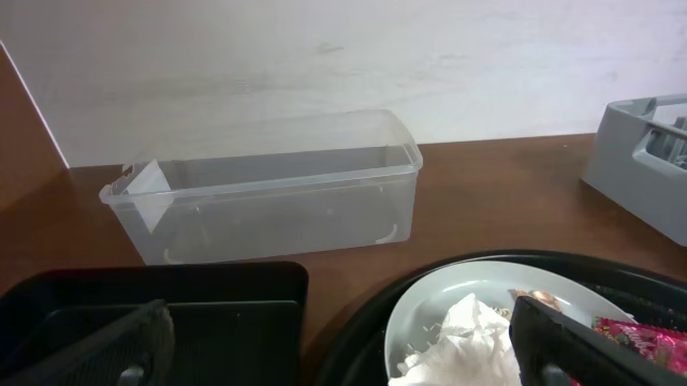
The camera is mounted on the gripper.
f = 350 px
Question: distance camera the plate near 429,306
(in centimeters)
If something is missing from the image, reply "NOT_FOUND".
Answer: It's 29.5 centimeters away.

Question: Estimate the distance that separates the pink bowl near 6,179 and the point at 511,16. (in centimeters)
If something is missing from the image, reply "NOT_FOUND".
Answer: NOT_FOUND

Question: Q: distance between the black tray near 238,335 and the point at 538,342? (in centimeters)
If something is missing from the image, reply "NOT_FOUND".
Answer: Looks like 26.2 centimeters.

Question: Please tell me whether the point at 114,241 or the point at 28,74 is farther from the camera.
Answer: It's the point at 28,74.

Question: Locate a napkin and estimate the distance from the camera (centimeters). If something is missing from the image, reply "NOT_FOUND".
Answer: 472,343, 20.8 centimeters

